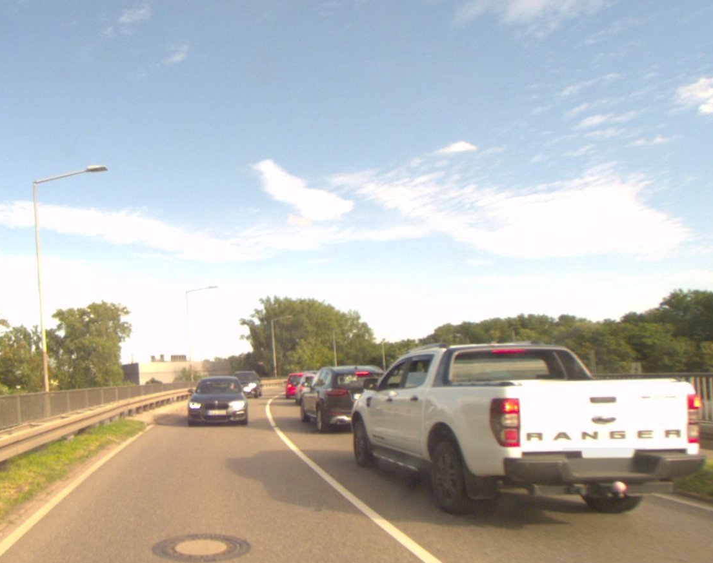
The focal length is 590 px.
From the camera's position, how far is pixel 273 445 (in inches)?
489

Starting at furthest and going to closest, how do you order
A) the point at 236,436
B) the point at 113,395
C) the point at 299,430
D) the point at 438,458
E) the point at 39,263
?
the point at 113,395 > the point at 39,263 > the point at 299,430 > the point at 236,436 > the point at 438,458

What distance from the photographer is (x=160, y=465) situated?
955 centimetres

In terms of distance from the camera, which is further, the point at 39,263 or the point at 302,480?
the point at 39,263

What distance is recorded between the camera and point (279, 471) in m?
9.26

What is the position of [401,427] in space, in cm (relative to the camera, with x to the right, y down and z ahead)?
(51, 184, 772)

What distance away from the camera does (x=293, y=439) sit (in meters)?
13.7

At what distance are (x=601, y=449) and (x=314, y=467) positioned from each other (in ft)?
17.3

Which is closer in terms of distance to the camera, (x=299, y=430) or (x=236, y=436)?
(x=236, y=436)

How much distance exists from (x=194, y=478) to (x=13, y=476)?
9.06 ft

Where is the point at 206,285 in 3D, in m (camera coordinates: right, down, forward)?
(-12.15, 0.11, 47.14)

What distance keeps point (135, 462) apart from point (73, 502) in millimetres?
3417

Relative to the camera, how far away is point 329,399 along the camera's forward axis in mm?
14203

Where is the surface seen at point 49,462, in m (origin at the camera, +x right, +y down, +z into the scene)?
(-5.07, 2.96, 8.64)

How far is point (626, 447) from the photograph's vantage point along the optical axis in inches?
224

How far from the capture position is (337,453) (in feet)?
37.7

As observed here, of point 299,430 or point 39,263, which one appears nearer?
point 299,430

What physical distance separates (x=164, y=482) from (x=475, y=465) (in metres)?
4.63

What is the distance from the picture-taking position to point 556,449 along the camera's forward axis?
551 cm

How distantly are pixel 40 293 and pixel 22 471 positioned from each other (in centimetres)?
1250

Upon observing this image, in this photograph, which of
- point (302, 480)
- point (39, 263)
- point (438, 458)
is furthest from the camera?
point (39, 263)

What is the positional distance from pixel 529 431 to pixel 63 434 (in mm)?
7716

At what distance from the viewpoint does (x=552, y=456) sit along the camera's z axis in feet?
18.0
